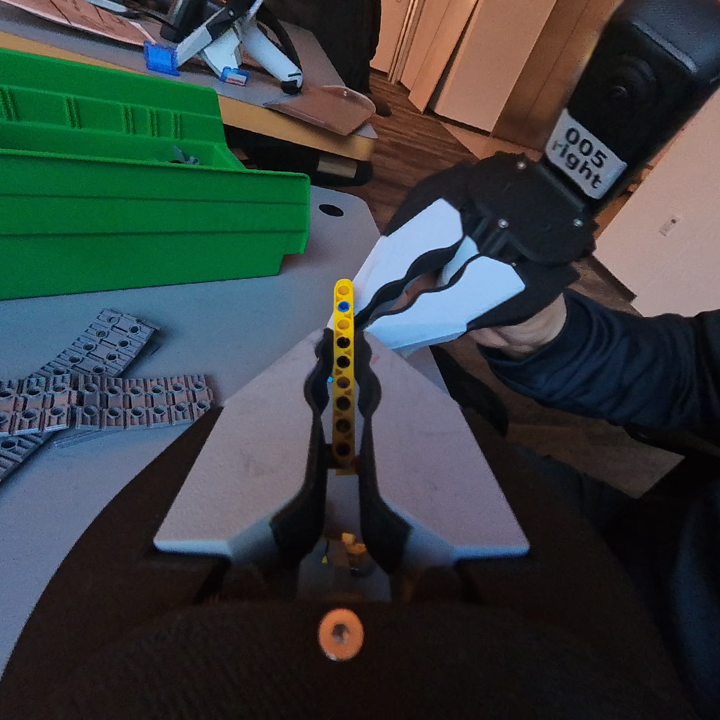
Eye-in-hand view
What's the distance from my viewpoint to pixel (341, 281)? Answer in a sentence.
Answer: From where the picture was taken, pixel (341, 281) is about 6.0 inches away.
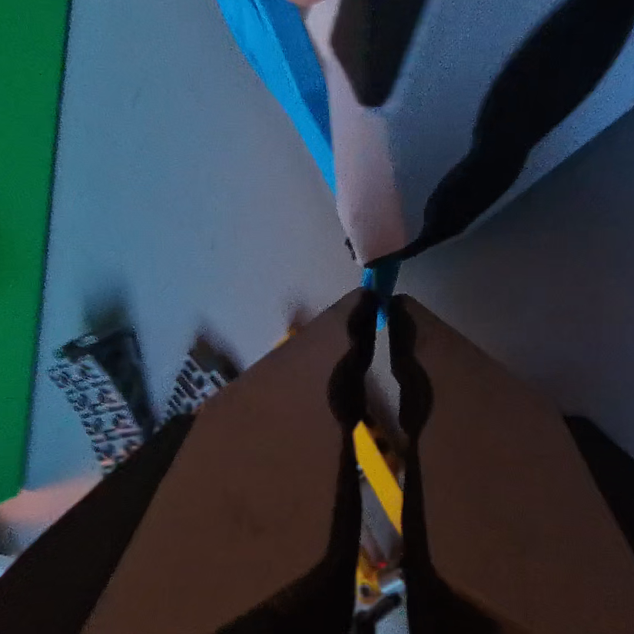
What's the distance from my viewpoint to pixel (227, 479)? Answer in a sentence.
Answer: From where the picture was taken, pixel (227, 479) is about 3.3 inches away.
